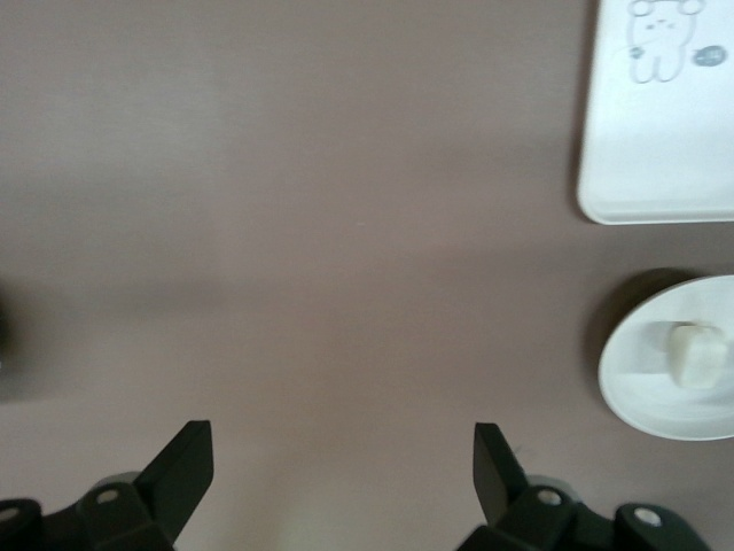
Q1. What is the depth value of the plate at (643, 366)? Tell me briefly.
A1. Close to 46.3cm.

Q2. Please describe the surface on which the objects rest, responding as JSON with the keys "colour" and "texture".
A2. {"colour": "greyish brown", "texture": "smooth"}

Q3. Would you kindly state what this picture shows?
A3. The picture shows a robotic gripper above a mostly empty surface, with a white rectangular tray bearing a cartoon bear and a round white dish holding a small white item at the right.

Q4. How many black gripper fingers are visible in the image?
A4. Two black gripper fingers are visible.

